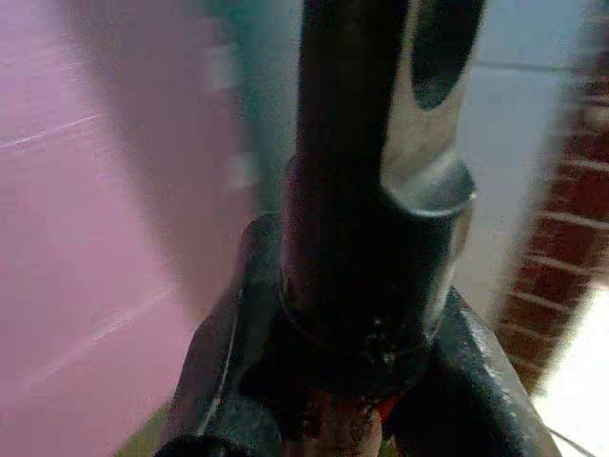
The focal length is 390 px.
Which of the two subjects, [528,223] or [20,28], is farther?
[528,223]

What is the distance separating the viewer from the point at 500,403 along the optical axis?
0.056m

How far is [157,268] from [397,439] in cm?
37.1

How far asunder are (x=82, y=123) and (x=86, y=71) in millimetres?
37

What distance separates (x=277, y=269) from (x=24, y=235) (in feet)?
0.959

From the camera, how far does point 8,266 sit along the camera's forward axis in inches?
10.89

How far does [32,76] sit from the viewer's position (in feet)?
0.834

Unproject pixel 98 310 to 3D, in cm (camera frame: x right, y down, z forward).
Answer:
(-19.1, 7.6, 35.1)

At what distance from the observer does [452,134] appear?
2.37 inches

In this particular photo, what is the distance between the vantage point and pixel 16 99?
25.1 centimetres

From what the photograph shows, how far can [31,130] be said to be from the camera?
263mm

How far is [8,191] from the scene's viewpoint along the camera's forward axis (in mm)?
263

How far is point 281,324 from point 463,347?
29 mm

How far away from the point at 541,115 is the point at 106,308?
0.410 m

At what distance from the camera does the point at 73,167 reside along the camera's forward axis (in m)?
0.294

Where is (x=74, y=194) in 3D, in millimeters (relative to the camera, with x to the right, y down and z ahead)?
(-182, -26, 301)

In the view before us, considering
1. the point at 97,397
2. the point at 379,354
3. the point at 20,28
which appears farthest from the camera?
the point at 97,397

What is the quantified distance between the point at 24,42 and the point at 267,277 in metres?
0.280

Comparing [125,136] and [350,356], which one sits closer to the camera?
[350,356]

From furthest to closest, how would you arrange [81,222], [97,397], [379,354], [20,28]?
[97,397], [81,222], [20,28], [379,354]

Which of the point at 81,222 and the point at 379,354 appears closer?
the point at 379,354

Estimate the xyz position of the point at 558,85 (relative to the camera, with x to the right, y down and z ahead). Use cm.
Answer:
(18.7, -10.7, 29.0)

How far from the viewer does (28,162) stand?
0.267 m
